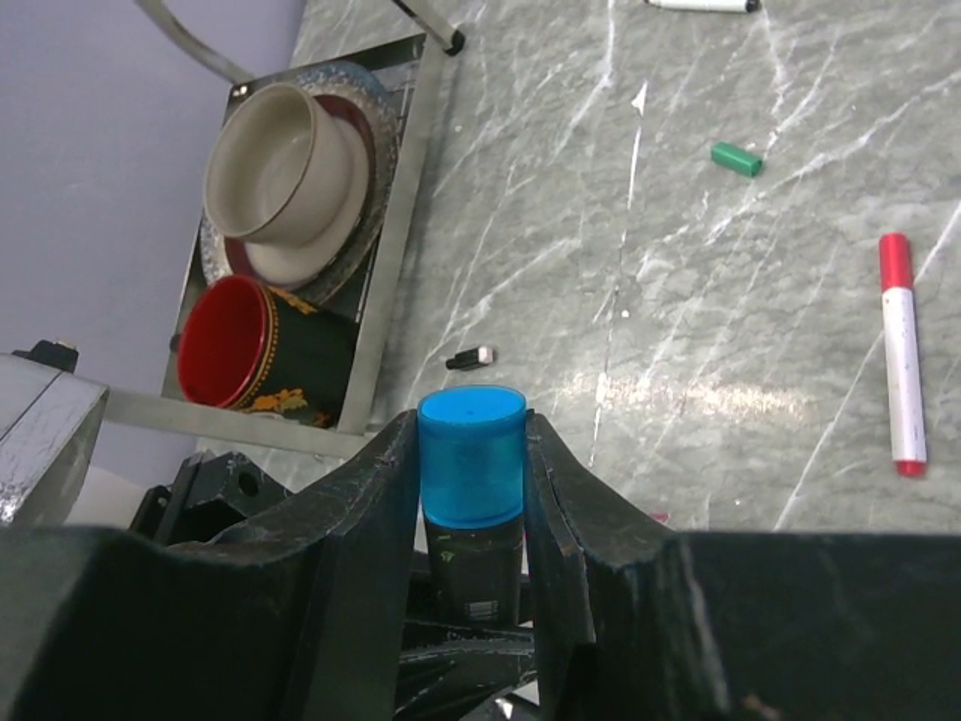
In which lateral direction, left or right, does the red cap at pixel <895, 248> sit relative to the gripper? right
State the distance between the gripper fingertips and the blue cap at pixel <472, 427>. 1.5 cm
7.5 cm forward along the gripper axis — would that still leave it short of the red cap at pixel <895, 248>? yep
